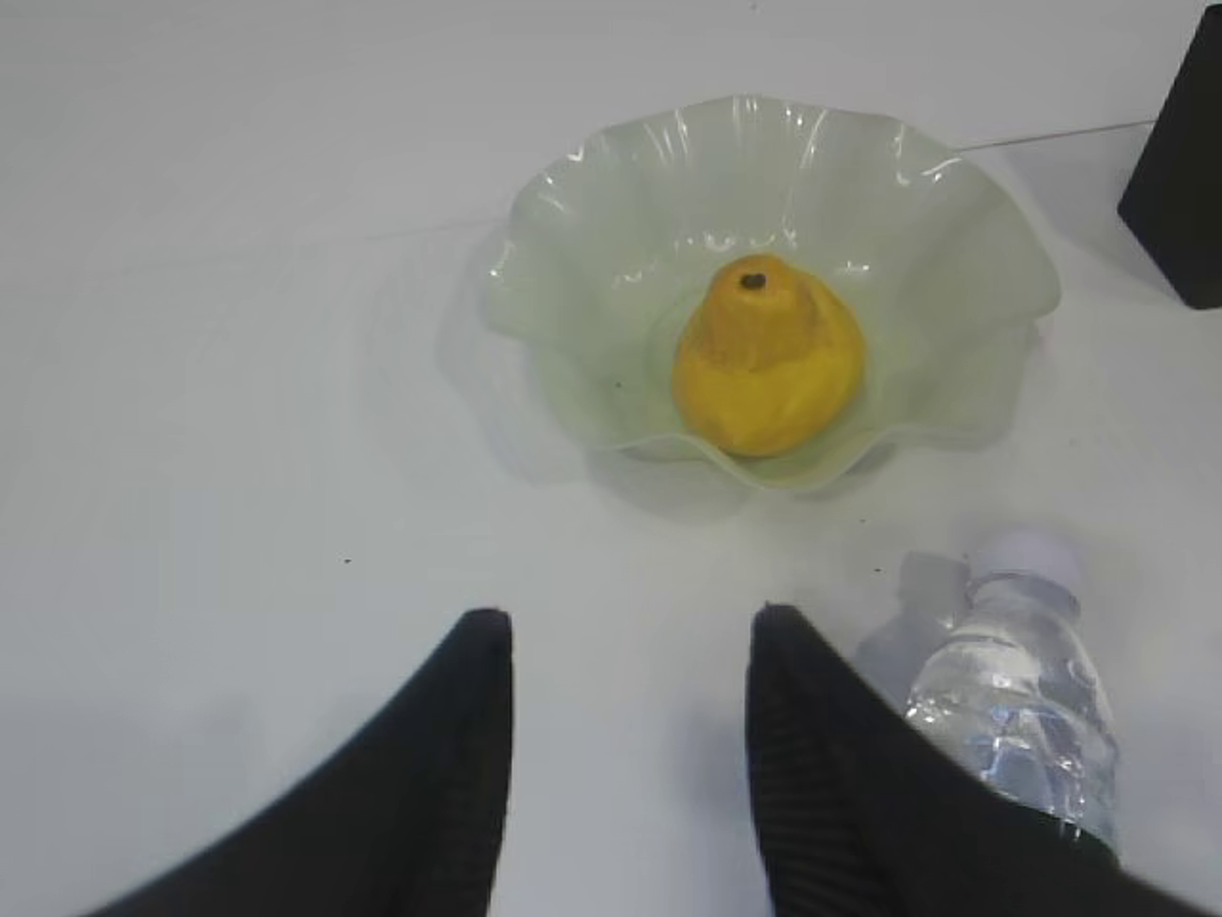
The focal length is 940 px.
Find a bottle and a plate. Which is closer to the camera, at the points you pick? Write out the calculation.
Bottle: pixel (1012, 700), depth ~ 25.9 cm
Plate: pixel (575, 193), depth ~ 41.4 cm
Depths: 25.9 < 41.4
Answer: bottle
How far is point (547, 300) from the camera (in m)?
0.392
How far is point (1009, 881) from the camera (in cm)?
6.4
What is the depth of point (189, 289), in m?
0.461
